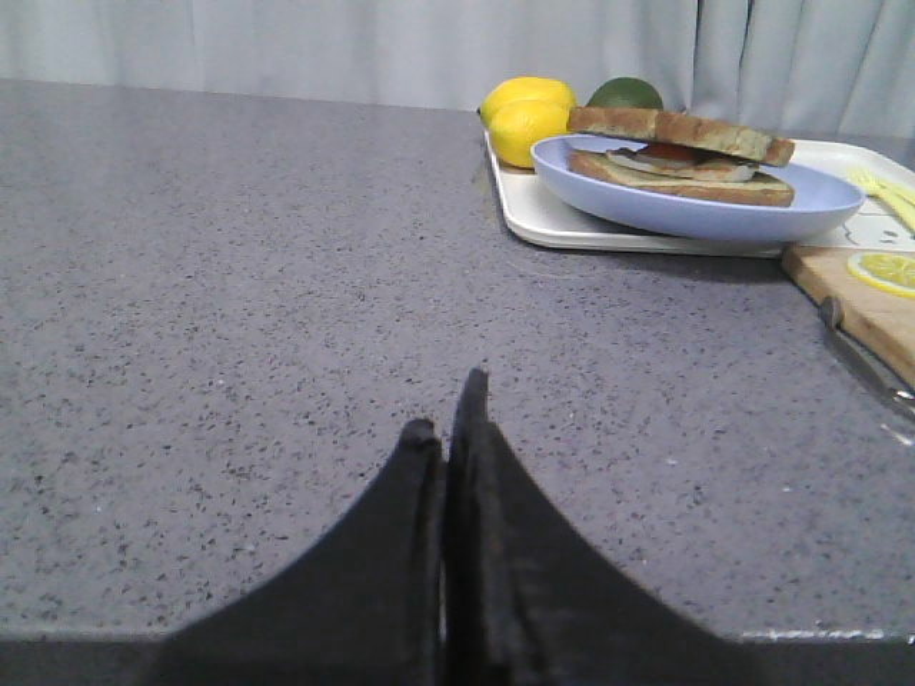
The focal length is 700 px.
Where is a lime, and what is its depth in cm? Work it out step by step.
Pixel: (626, 92)
Edge pixels: (597, 91), (658, 94)
Apparent size = √((658 - 597)² + (94 - 91)²) = 61 px
Physical size ≈ 5.4 cm
Depth = focal length · physical size / apparent size = 700 · 5.4 / 61 = 62.0 cm
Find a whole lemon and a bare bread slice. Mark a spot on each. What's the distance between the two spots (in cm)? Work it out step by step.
Whole lemon: pixel (522, 122), depth ≈ 56.2 cm
Bare bread slice: pixel (621, 122), depth ≈ 47.6 cm
Offset in the image plane ≈ 6.3 cm
Depth offset = 56.2 - 47.6 = 8.6 cm
Distance = √(offset in the image plane² + depth offset²) = √(6.3² + 8.6²) = 10.7 cm
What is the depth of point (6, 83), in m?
0.72
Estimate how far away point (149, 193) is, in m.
0.49
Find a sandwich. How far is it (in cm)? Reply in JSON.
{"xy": [701, 157], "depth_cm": 50.3}
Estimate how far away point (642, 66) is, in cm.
76.2
